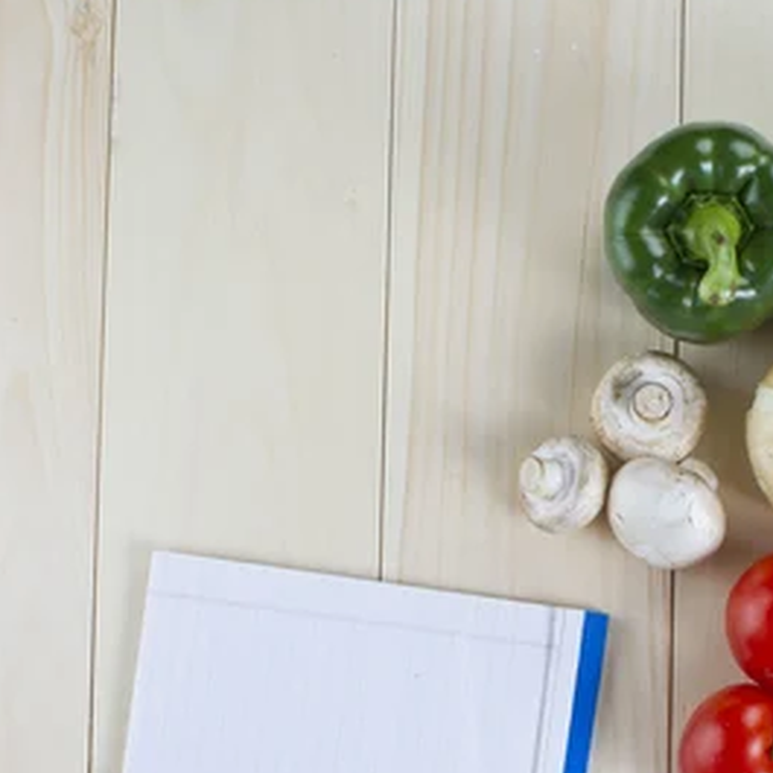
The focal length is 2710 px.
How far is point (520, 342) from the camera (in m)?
1.168
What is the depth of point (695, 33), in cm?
117.3
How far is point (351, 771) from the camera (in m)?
1.157
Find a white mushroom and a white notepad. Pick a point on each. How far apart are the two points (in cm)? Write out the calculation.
White mushroom: pixel (649, 406), depth ≈ 110.9 cm
White notepad: pixel (360, 724), depth ≈ 115.8 cm
Offset across the image ≈ 18.0 cm
Depth offset = 115.8 − 110.9 = 4.9 cm
Total distance = √(offset across the image² + depth offset²) = √(18.0² + 4.9²) = 18.7 cm
